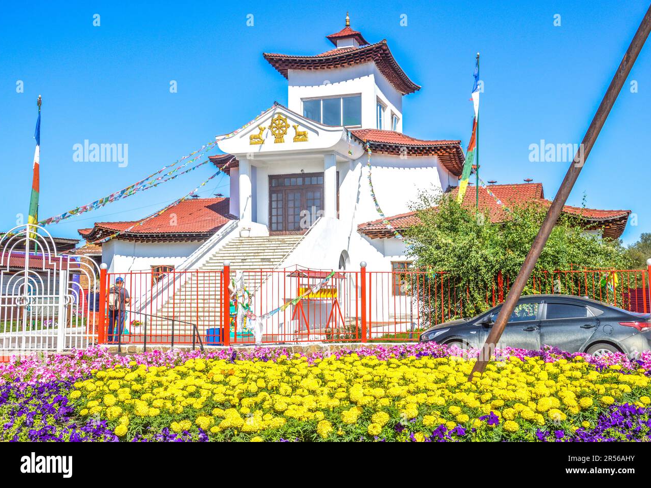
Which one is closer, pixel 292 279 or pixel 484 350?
pixel 484 350

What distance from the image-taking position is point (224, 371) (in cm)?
705

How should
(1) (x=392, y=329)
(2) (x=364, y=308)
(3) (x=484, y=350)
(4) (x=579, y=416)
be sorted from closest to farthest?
(4) (x=579, y=416), (3) (x=484, y=350), (2) (x=364, y=308), (1) (x=392, y=329)

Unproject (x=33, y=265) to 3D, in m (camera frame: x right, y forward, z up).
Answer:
(-15.57, 31.82, -1.16)

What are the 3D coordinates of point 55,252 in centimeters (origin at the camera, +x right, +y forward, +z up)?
(-565, 1247, -18)

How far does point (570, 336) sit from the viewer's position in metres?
10.4

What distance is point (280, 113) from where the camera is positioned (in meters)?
21.1

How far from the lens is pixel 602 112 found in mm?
6084

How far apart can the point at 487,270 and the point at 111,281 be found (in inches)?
533

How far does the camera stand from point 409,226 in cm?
1655

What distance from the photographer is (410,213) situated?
22708mm

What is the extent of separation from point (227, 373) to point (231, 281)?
6.42 meters

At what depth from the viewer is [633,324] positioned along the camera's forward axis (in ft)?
33.1

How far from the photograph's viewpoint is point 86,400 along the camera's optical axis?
6110mm

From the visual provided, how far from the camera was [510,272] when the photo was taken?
13.3m

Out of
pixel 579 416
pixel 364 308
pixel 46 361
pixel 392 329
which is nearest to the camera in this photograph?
pixel 579 416

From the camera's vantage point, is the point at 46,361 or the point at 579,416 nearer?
the point at 579,416

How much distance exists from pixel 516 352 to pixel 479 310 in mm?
4768

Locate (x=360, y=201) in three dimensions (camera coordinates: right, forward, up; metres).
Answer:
(1.33, 22.54, 1.62)

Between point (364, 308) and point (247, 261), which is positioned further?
point (247, 261)

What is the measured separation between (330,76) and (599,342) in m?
17.8

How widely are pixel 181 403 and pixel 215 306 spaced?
10482 millimetres

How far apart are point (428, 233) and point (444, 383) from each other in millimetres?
8988
